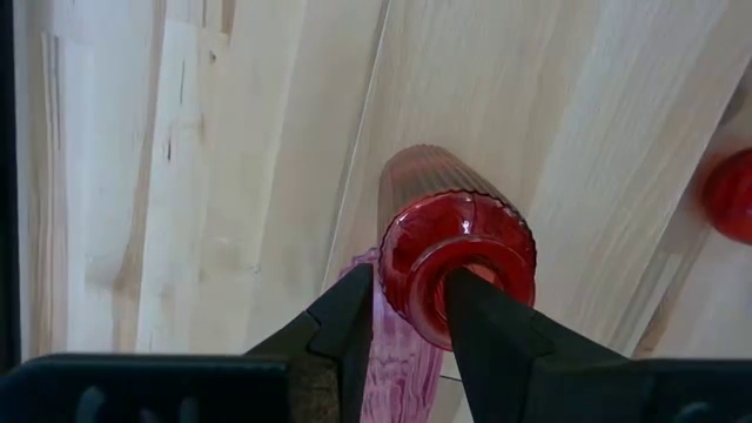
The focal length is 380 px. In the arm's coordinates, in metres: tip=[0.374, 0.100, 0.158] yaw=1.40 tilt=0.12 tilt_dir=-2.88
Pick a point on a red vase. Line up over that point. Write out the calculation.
Red vase: pixel (457, 254)
Spot straight below the gripper: (413, 280)
Error right in the picture ~ 0.011 m
Error up in the picture ~ 0.010 m
Picture right, in the arm's axes = (cos(yaw), sin(yaw)) = (cos(1.40), sin(1.40)) = (0.170, 0.985)
Picture up, in the arm's axes = (-sin(yaw), cos(yaw)) = (-0.985, 0.170)
Move = error right * picture right + error up * picture up = 0.011 * (0.170, 0.985) + 0.010 * (-0.985, 0.170) = (-0.008, 0.013) m
New position = tip + move = (0.374, 0.100) + (-0.008, 0.013) = (0.366, 0.113) m
Distance to move = sqrt((-0.008)**2 + 0.013**2) = 0.015 m
Lined up before moving (within 0.02 m)? 0.015 < 0.02, so yes
